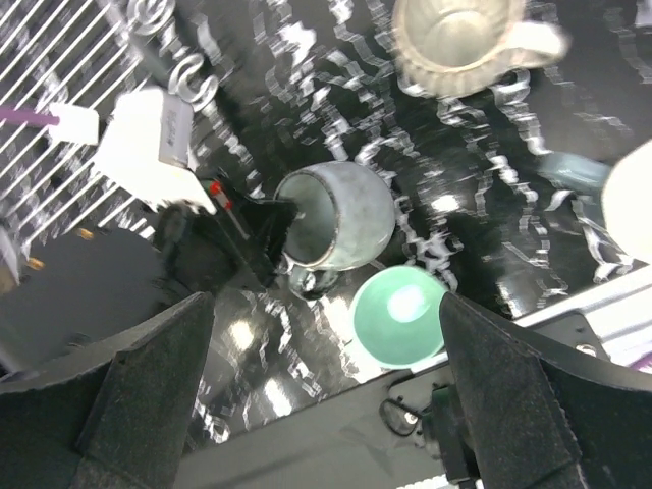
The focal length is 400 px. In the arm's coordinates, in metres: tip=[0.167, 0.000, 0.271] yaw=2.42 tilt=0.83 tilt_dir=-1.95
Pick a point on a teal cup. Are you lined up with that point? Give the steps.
Teal cup: pixel (394, 306)
Spot straight below the gripper: (419, 242)
Error right in the picture ≈ -0.022 m
Error up in the picture ≈ -0.064 m
Picture right, in the arm's axes = (cos(yaw), sin(yaw)) = (cos(2.42), sin(2.42)) = (-0.751, 0.661)
Picture up, in the arm's axes = (-sin(yaw), cos(yaw)) = (-0.661, -0.751)
Move = error right × picture right + error up × picture up = -0.022 × (-0.751, 0.661) + (-0.064) × (-0.661, -0.751) = (0.059, 0.034) m
New position = tip + move = (0.167, 0.000) + (0.059, 0.034) = (0.226, 0.034) m
Length of the move = √(0.059² + 0.034²) = 0.068 m
Lined up (within 0.02 m)? 0.068 ≥ 0.02, so no
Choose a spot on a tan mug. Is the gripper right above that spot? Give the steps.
Tan mug: pixel (455, 45)
Spot straight below the gripper: (419, 242)
Error right in the picture ≈ 0.031 m
Error up in the picture ≈ 0.182 m
Picture right, in the arm's axes = (cos(yaw), sin(yaw)) = (cos(2.42), sin(2.42)) = (-0.751, 0.661)
Picture up, in the arm's axes = (-sin(yaw), cos(yaw)) = (-0.661, -0.751)
Move = error right × picture right + error up × picture up = 0.031 × (-0.751, 0.661) + 0.182 × (-0.661, -0.751) = (-0.144, -0.116) m
New position = tip + move = (0.167, 0.000) + (-0.144, -0.116) = (0.023, -0.116) m
Length of the move = √((-0.144)² + (-0.116)²) = 0.185 m
Lined up (within 0.02 m)? 0.185 ≥ 0.02, so no
